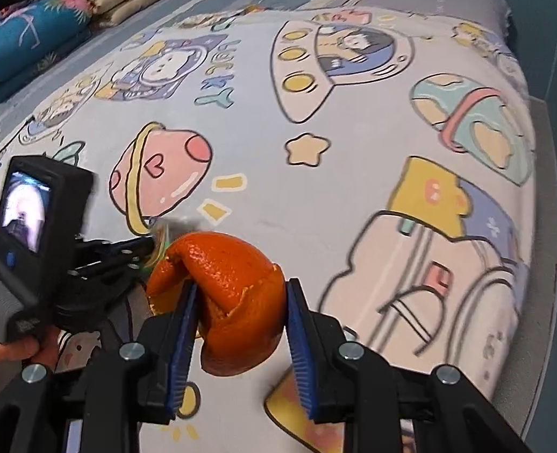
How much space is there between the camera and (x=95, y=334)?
24.9 cm

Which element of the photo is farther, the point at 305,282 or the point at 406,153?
the point at 406,153

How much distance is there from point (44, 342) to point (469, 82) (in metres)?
0.52

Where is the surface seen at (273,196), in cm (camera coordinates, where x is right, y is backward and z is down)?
(-0.4, -31.1, -2.9)

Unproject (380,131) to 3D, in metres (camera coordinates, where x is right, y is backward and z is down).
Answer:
(0.108, -0.321, -0.096)

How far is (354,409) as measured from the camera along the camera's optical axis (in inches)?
2.70

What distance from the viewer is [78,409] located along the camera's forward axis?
0.06 meters

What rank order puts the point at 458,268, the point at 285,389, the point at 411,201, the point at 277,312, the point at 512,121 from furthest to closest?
the point at 512,121
the point at 411,201
the point at 458,268
the point at 285,389
the point at 277,312

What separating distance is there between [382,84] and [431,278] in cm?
26.2

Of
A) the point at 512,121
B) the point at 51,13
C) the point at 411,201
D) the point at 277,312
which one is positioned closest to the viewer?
the point at 277,312

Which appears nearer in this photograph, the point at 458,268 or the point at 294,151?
the point at 458,268

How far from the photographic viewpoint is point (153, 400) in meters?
0.07

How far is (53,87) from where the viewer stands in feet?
2.94

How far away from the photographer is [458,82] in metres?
0.36

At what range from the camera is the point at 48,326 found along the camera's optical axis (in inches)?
6.44

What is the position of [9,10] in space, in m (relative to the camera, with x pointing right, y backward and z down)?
(-1.179, -0.857, -0.957)

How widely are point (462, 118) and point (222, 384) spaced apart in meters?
0.35

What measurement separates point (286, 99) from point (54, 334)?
14.58 inches

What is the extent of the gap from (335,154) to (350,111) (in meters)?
0.07

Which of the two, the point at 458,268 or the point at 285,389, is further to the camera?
the point at 458,268

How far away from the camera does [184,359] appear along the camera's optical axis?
8.5 cm

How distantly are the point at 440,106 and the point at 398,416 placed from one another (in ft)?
1.17

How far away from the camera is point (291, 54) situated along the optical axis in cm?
48.3
